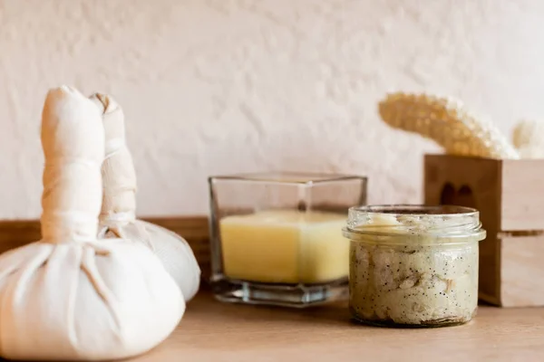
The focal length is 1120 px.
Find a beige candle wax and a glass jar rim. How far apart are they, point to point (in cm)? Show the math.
Beige candle wax: at (285, 247), depth ≈ 74.8 cm
Glass jar rim: at (412, 221), depth ≈ 68.8 cm
Gap across the image ≈ 8.0 cm
Depth gap = 74.8 - 68.8 = 6.0 cm
Straight-line distance = sqrt(gap across the image^2 + depth gap^2) = sqrt(8.0^2 + 6.0^2) = 10.0 cm
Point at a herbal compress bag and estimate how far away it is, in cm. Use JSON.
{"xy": [127, 204], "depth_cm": 70.3}
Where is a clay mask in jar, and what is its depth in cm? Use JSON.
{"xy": [412, 265], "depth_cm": 68.0}
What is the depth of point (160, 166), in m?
0.854
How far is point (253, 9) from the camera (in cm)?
86.4
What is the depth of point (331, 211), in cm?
77.6
